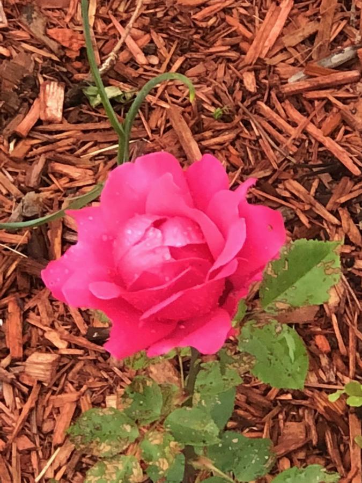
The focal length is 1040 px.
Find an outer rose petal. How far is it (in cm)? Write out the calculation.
Location: (82, 251)
Edges: (53, 294), (102, 219)
Apparent span = sqrt((102 - 53)**2 + (294 - 219)**2) = 90 px
Actual span ~ 3.2 cm
Depth = focal length * actual span / apparent span = 1040 * 3.2 / 90 = 37.0 cm
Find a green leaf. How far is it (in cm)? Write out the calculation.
Location: (301, 275)
Edges: (261, 302), (338, 246)
Apparent span = sqrt((338 - 261)**2 + (302 - 246)**2) = 95 px
Actual span ~ 3.7 cm
Depth = focal length * actual span / apparent span = 1040 * 3.7 / 95 = 40.5 cm
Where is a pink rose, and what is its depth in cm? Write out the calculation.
Location: (166, 255)
Edges: (67, 302), (269, 208)
Apparent span = sqrt((269 - 67)**2 + (302 - 208)**2) = 223 px
Actual span ~ 7.7 cm
Depth = focal length * actual span / apparent span = 1040 * 7.7 / 223 = 35.9 cm
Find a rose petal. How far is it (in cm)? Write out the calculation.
Location: (137, 187)
Edges: (103, 211), (176, 159)
Apparent span = sqrt((176 - 103)**2 + (211 - 159)**2) = 90 px
Actual span ~ 3.2 cm
Depth = focal length * actual span / apparent span = 1040 * 3.2 / 90 = 37.0 cm
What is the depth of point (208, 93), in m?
0.647
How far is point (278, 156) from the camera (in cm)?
62.3
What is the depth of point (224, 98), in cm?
64.3
